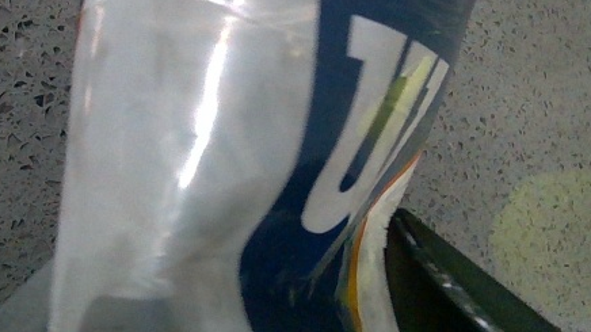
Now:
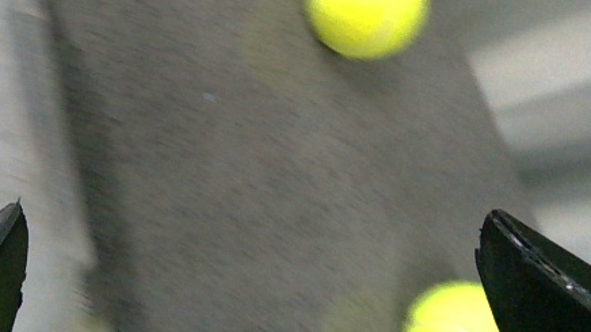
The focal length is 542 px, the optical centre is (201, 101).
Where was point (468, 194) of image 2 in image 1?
out of view
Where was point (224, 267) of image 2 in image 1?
out of view
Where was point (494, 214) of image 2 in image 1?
on the gripper
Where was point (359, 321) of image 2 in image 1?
out of view
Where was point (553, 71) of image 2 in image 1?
out of view
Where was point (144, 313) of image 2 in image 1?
out of view
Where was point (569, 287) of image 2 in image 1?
on the gripper
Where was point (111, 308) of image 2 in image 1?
out of view
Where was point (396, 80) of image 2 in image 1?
out of view
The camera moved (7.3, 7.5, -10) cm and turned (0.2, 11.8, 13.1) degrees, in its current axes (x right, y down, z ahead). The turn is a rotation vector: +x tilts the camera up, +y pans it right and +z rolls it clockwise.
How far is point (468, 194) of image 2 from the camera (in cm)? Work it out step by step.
Same point in image 1: out of view, so can't triangulate
Estimated depth ≈ 39.6 cm
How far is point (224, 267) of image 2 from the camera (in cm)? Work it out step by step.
Same point in image 1: out of view, so can't triangulate
Estimated depth ≈ 26.2 cm
